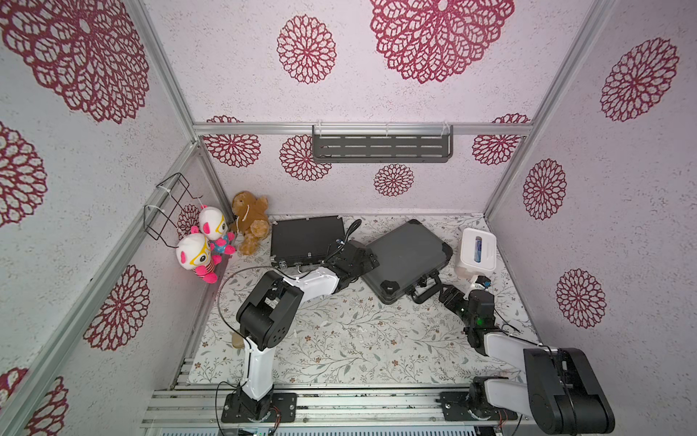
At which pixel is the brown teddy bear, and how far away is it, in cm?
(252, 223), 100.4 cm
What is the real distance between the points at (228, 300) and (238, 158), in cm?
54.2
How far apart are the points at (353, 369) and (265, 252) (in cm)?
57.5
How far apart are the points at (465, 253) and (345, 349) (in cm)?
55.8
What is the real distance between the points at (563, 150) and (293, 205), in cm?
101.1
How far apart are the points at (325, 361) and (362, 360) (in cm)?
11.3
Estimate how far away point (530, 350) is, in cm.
47.7
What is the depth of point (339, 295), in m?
0.987
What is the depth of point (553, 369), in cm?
45.0
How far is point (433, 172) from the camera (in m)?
1.119
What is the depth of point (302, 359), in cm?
84.3
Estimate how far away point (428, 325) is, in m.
0.915
